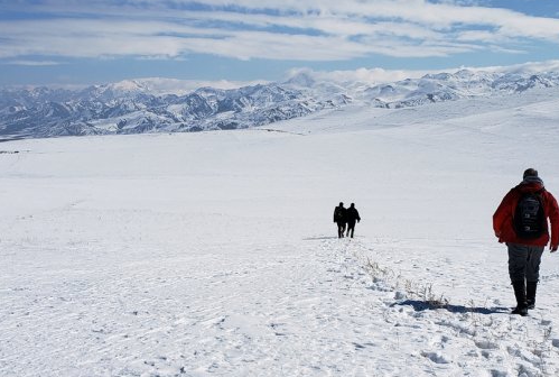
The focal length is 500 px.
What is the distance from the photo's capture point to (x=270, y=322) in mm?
8507

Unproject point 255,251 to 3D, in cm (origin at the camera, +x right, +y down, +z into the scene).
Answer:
(-84, 236, 1887)

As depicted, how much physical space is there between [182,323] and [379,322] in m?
3.30

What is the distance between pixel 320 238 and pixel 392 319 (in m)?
16.7

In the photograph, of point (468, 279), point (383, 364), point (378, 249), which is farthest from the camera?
point (378, 249)

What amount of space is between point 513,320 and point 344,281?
4194mm

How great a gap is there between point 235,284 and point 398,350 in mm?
5955

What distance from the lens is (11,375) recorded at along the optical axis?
653 centimetres

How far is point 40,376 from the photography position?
21.1ft

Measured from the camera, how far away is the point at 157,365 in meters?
6.60

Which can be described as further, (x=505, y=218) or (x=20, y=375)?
(x=505, y=218)

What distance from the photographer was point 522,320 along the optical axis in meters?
8.62

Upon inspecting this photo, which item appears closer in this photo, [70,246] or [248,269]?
[248,269]

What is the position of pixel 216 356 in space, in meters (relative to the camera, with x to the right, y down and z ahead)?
(-0.82, 2.25, 6.89)

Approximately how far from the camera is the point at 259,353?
6922 millimetres

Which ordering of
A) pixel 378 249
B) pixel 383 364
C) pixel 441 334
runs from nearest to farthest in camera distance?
pixel 383 364, pixel 441 334, pixel 378 249

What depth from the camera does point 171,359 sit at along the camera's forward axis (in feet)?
22.4

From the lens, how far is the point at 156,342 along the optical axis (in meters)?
7.62

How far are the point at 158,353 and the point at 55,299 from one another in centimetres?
538

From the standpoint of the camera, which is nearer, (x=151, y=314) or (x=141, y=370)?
(x=141, y=370)

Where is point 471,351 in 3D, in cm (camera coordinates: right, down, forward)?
(265, 226, 681)

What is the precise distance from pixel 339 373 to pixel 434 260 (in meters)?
10.6

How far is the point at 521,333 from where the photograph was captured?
7.78 meters
